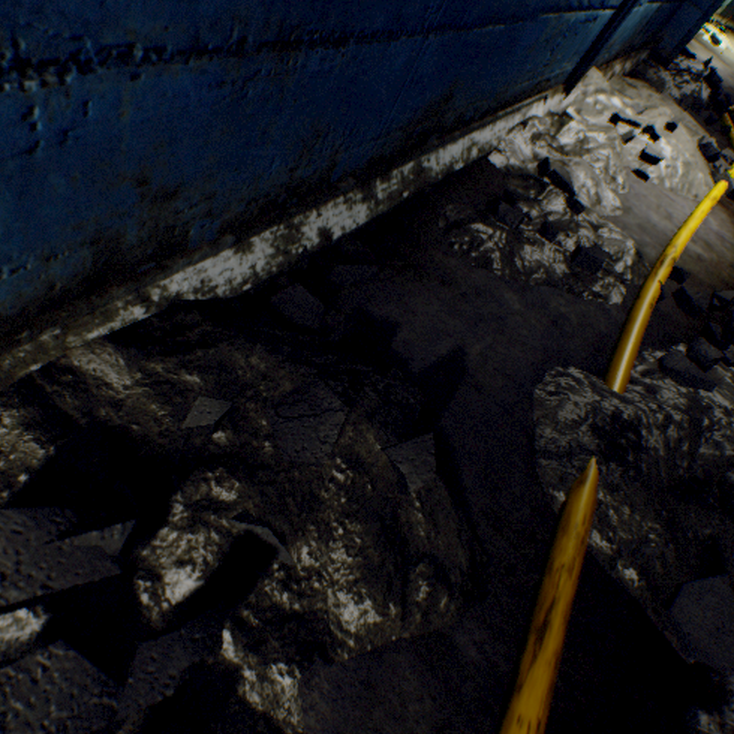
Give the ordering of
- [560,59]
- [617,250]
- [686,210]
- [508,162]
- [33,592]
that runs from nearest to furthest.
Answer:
1. [33,592]
2. [617,250]
3. [508,162]
4. [560,59]
5. [686,210]

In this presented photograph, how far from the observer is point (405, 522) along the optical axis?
1.05m

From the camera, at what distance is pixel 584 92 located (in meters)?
3.75

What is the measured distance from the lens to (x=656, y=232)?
9.81 ft

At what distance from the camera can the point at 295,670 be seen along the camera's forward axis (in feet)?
2.85

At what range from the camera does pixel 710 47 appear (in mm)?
9971

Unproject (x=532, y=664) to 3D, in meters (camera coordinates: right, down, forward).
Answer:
(0.35, 0.64, 1.03)

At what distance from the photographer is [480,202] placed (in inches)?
89.6

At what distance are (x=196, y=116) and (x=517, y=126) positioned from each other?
2381 mm

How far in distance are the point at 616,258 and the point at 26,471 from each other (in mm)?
2509

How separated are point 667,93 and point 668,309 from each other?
3985mm

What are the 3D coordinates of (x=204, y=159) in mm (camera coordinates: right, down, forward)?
(-328, -412, 947)

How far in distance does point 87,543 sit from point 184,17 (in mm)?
809

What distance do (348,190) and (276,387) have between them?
841mm

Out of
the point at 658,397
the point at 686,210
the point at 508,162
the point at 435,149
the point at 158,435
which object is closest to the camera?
the point at 158,435

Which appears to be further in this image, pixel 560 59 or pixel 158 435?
pixel 560 59

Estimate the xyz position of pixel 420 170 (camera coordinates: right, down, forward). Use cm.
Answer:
(21, -79, 200)

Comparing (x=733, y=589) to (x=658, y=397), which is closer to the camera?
(x=733, y=589)

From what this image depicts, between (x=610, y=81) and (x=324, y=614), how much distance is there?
5.25 m

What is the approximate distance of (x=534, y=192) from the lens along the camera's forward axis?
2.40m

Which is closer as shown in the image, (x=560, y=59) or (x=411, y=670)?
(x=411, y=670)

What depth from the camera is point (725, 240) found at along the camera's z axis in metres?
3.44

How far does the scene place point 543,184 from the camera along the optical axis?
2.44 metres
